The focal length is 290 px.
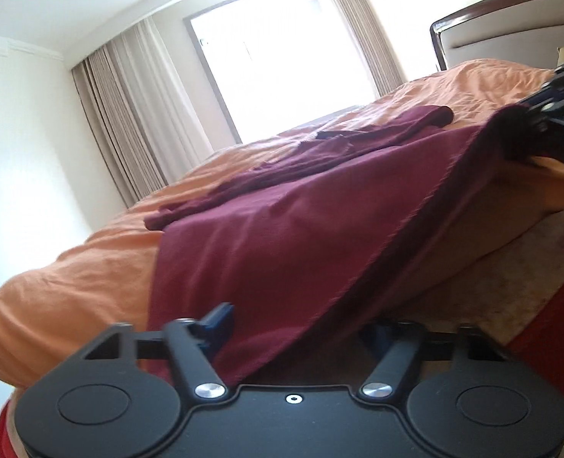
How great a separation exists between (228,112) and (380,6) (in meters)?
1.953

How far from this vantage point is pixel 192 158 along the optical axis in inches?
109.02

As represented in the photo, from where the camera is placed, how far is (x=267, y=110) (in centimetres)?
292.8

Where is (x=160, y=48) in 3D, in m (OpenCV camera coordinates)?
(-1.288, -1.900, 2.375)

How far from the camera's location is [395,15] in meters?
2.017

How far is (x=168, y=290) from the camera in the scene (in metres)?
0.219

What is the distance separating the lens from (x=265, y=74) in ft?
9.168

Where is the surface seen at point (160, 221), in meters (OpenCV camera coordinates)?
(-0.188, -0.012, 0.420)

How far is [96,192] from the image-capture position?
2.303 m

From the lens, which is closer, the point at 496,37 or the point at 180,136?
the point at 496,37

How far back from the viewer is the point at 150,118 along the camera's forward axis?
259.4 cm

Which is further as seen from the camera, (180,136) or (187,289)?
(180,136)

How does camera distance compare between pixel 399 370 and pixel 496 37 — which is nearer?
pixel 399 370

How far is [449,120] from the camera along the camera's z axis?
0.400 meters

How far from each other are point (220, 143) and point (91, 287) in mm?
2793

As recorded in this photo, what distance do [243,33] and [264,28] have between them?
0.234 m

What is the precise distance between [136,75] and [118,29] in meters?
0.627

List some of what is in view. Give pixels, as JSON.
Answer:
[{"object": "maroon shirt", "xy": [291, 221]}]
